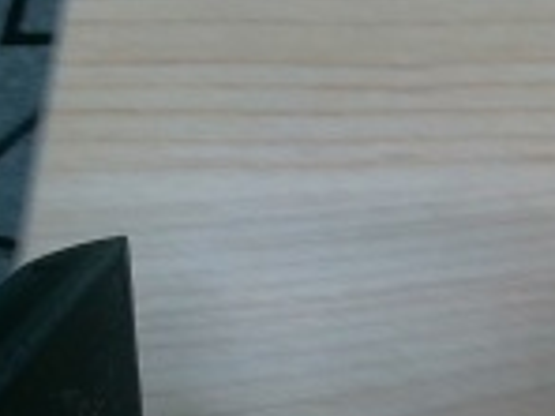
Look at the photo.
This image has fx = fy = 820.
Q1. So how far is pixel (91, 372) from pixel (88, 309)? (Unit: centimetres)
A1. approximately 0.7 cm

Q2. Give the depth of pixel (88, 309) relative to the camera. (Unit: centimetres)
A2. approximately 8.5 cm

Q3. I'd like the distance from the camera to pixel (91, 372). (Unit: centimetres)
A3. approximately 8.5 cm

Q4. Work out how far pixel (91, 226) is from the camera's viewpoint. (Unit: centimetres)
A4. approximately 13.0 cm

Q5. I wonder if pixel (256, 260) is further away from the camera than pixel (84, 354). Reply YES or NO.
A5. YES

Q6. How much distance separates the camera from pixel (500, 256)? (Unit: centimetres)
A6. approximately 12.1 cm

